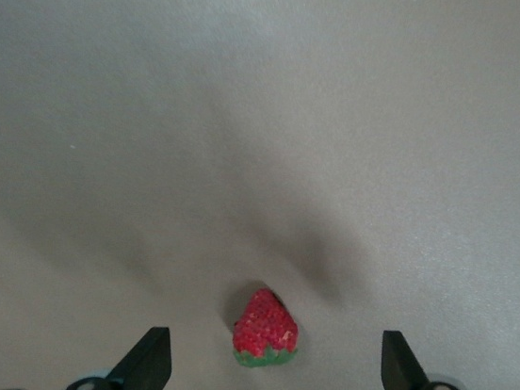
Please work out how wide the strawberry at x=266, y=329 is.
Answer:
Around 32 millimetres.
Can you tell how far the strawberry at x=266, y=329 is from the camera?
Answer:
Around 172 millimetres.
